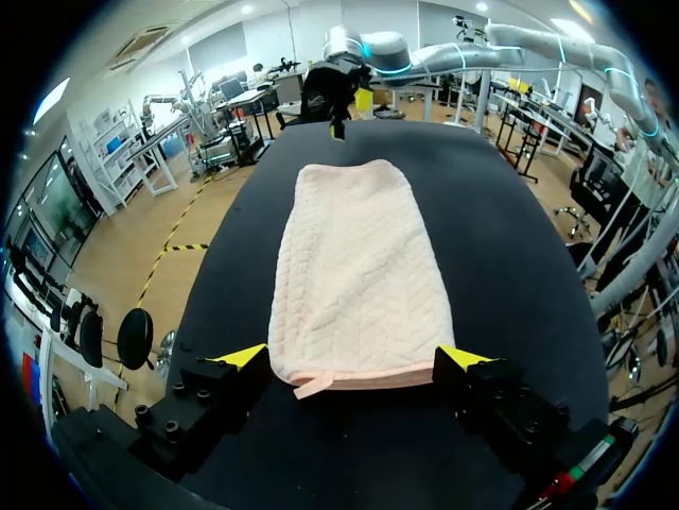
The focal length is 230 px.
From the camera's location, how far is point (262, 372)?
105 millimetres

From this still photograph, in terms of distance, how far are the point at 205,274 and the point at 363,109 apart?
353mm

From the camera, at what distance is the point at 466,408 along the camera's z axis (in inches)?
2.79

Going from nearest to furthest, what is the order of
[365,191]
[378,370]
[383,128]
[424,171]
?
[378,370], [365,191], [424,171], [383,128]

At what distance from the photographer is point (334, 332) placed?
21.7 centimetres

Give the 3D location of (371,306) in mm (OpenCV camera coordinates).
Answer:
(24, 45, 230)

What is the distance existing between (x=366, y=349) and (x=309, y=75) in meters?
0.46

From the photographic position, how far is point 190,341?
0.774ft

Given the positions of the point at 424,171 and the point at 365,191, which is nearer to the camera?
the point at 365,191

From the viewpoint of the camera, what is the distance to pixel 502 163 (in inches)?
18.17

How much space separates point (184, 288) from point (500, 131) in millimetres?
3264

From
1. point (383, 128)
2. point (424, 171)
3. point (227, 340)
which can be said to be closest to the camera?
point (227, 340)

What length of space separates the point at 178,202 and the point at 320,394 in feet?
7.97

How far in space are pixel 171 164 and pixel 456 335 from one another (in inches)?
159.12

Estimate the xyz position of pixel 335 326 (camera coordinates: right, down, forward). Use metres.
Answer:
(-0.013, 0.064, 0.220)

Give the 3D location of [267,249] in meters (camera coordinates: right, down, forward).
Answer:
(-0.121, -0.021, 0.321)

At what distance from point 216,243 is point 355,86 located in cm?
37.3

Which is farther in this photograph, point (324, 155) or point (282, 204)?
point (324, 155)

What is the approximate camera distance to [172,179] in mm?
1857

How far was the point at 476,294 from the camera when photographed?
25.6 centimetres

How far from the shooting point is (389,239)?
0.28 metres

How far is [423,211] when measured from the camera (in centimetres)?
34.8

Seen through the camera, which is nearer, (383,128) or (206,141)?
(383,128)
